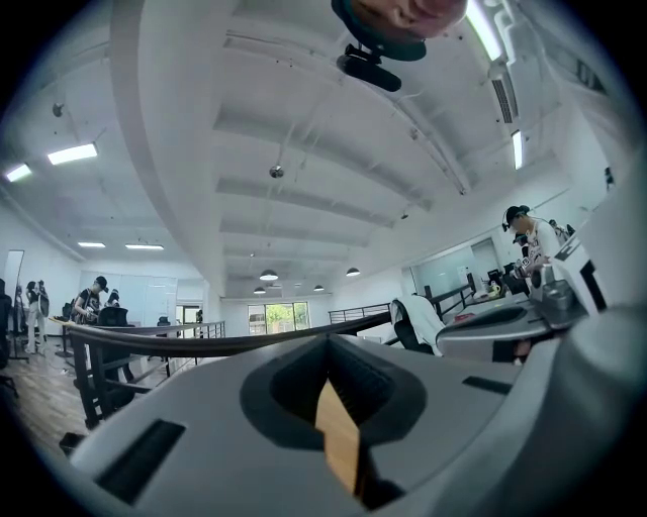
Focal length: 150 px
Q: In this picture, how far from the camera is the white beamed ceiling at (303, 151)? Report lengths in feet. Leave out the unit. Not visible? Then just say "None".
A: 7.3
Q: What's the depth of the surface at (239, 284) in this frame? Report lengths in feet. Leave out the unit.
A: 17.7
